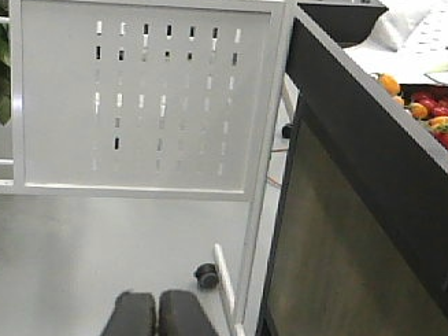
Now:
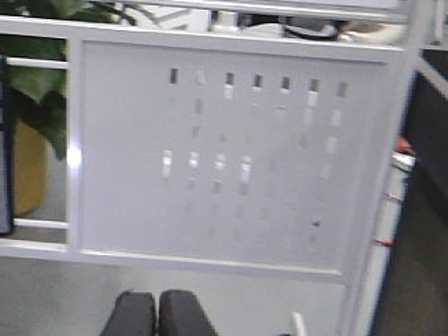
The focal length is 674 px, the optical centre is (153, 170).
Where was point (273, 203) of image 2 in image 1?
[187, 135]
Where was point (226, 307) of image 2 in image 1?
[159, 248]
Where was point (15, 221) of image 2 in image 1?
out of view
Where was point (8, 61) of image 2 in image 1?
out of view
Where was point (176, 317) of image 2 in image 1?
on the gripper
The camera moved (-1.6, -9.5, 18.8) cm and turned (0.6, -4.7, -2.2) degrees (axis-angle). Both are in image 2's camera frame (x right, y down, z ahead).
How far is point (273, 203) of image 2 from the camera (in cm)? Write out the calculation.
Match in image 1: (187, 135)
Lens distortion: small
With the camera's turn undone = (187, 135) rotated by (-0.6, 4.7, 2.2) degrees = (244, 144)
Shift in y = 144 - 203 = -59 px
Pixels from centre = 144 - 170 = -26 px
Depth = (focal length · move down - pixels from centre · move ahead) / shift = (674 · (-9.5) - (-26) · 18.8) / (-59) = (-6403 - (-488.8)) / (-59) = -5914.2 / (-59) = 100.2 cm
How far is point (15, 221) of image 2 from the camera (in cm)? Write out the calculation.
Match in image 1: out of view, so can't triangulate
Depth ≈ 104.6 cm
